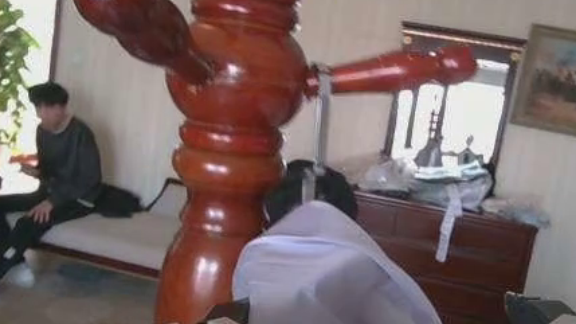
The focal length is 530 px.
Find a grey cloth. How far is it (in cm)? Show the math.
Position in the image: (70, 170)
Endpoints: (65, 127), (73, 200)
Apparent span = √((73 - 65)² + (200 - 127)²) = 73 px
True span ≈ 44.5 cm
Depth = focal length × true span / apparent span = 530 × 44.5 / 73 = 323.1 cm
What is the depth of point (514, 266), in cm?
292.7
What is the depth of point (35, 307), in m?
2.842
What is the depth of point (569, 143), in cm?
327.2
